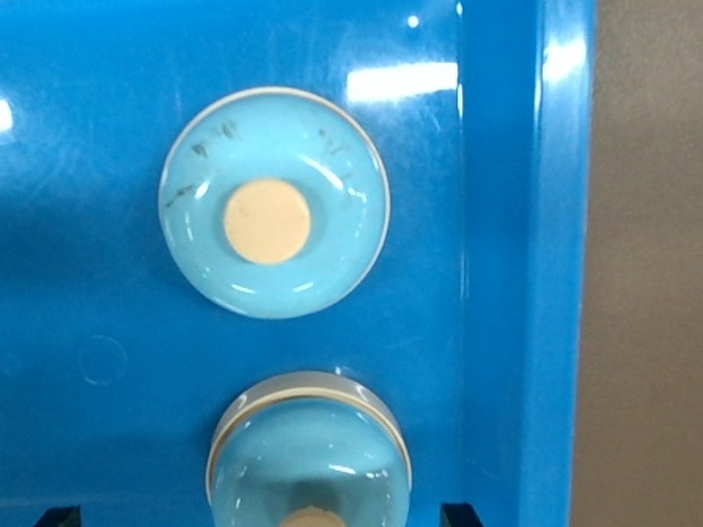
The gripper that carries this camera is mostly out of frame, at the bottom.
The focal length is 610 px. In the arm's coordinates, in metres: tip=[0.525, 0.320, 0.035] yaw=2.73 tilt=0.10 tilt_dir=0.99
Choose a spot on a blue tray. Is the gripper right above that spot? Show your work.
Blue tray: at (8, 354)
Where the gripper would land: (261, 514)
Error right in the picture ~ -0.082 m
Error up in the picture ~ 0.034 m
Picture right, in the arm's axes = (cos(yaw), sin(yaw)) = (cos(2.73), sin(2.73)) = (-0.916, 0.400)
Picture up, in the arm's axes = (-sin(yaw), cos(yaw)) = (-0.400, -0.916)
Move = error right * picture right + error up * picture up = -0.082 * (-0.916, 0.400) + 0.034 * (-0.400, -0.916) = (0.062, -0.064) m
Goal = tip + move = (0.525, 0.320) + (0.062, -0.064) = (0.587, 0.256) m
Length of the move = sqrt(0.062**2 + (-0.064)**2) = 0.089 m
Lined up (within 0.02 m)? 0.089 >= 0.02, so no
